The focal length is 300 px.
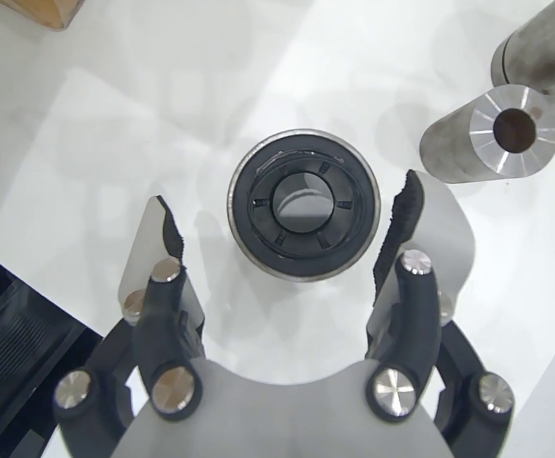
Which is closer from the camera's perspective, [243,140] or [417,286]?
[417,286]

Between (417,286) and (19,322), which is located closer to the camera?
(417,286)

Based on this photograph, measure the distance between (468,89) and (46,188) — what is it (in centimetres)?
25.3

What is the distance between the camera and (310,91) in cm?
15.7

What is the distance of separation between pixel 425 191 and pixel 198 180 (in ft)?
0.398

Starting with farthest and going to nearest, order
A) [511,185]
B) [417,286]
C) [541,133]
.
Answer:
1. [511,185]
2. [541,133]
3. [417,286]

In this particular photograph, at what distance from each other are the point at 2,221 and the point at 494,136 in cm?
27.0

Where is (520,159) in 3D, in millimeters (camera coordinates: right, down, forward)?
(95, -26, 102)

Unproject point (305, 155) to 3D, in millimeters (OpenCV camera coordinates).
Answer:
(9, -25, 98)

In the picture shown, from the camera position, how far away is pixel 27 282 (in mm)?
183

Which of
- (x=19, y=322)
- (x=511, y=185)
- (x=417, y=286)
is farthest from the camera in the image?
(x=19, y=322)

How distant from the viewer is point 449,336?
8.5 cm

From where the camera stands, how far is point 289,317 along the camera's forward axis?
0.171 m

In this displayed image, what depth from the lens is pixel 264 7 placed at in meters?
0.154

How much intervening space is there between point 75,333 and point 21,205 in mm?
450

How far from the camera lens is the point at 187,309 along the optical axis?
0.090 meters

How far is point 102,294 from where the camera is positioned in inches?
7.04

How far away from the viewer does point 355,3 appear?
148 millimetres

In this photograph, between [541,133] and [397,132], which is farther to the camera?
[397,132]

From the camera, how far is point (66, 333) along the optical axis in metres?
0.533

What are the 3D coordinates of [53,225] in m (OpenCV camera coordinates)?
(-0.133, -0.002, 0.178)

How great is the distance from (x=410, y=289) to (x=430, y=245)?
18mm
